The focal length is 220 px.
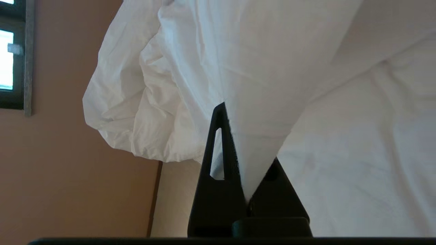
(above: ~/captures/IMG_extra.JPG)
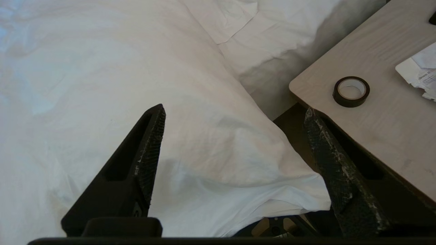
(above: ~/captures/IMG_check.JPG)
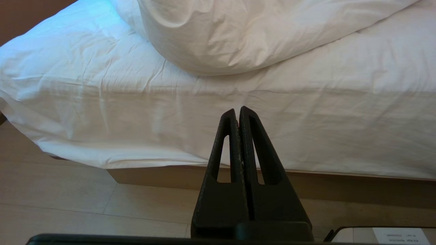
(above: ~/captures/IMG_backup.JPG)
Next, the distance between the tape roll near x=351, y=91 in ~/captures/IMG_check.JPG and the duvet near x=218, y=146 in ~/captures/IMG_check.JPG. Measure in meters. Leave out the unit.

0.270

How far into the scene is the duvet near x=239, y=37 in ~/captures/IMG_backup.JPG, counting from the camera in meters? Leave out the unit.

0.365

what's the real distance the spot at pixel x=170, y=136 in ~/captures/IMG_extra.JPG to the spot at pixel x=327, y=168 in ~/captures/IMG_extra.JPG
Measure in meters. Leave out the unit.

0.391

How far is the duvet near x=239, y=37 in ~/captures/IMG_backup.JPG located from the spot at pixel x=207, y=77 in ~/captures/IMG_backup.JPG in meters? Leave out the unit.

0.096

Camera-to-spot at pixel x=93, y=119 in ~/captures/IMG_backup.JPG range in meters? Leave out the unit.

0.542

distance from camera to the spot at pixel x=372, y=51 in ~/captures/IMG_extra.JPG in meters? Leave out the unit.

0.232

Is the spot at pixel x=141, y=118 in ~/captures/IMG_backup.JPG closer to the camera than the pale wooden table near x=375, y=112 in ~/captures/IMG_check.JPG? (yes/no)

no

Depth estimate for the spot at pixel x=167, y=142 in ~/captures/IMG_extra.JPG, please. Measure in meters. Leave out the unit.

0.570

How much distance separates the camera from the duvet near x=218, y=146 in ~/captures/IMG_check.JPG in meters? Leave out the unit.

0.332

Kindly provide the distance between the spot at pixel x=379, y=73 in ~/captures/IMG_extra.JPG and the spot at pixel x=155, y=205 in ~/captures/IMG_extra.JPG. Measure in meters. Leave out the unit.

2.279

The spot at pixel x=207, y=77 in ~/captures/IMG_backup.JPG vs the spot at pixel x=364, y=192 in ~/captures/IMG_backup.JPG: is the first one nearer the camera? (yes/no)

yes

